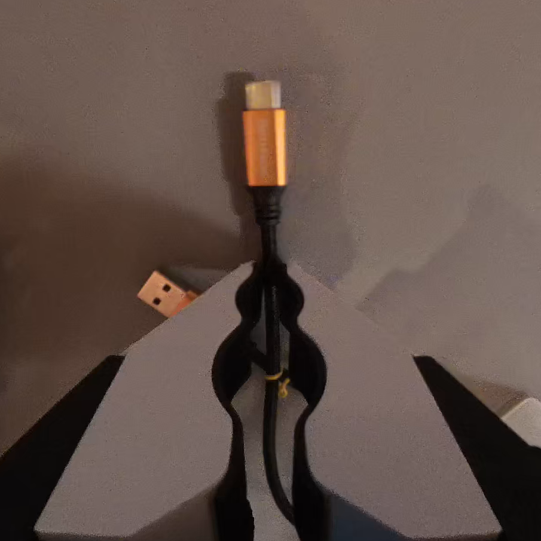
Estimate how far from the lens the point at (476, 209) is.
149 millimeters
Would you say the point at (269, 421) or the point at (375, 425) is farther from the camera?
the point at (269, 421)
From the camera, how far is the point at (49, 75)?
138 millimeters
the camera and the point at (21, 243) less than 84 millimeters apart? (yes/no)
no
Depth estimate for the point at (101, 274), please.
158 millimeters
